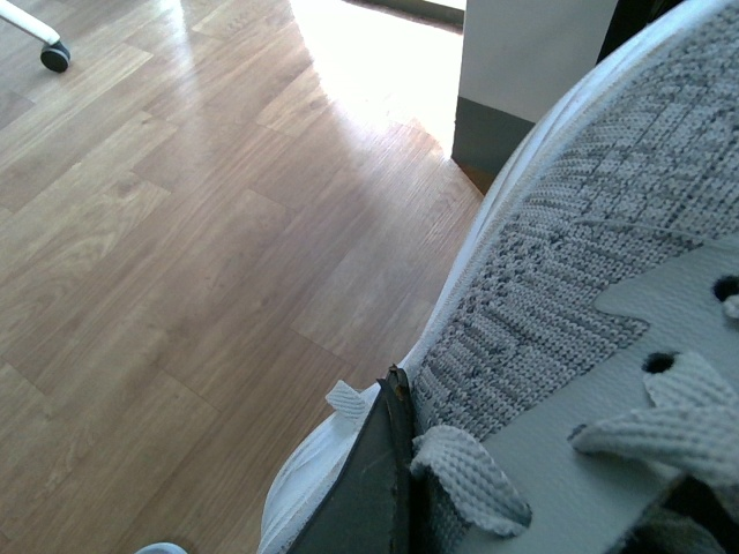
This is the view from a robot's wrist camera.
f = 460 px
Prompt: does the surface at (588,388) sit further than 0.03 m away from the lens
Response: yes

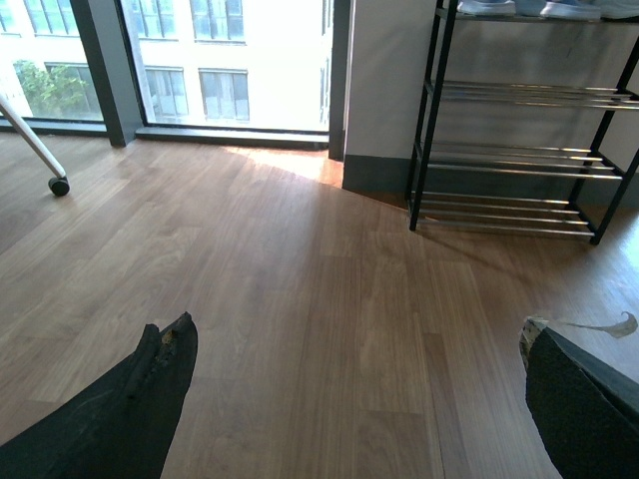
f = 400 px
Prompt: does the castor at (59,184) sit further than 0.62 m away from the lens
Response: yes

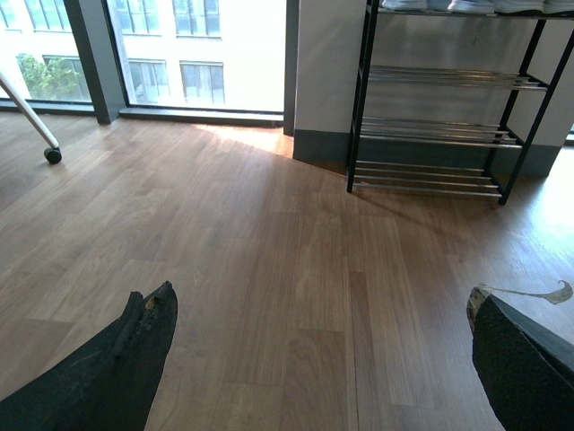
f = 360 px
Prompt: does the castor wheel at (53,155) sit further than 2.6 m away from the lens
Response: no

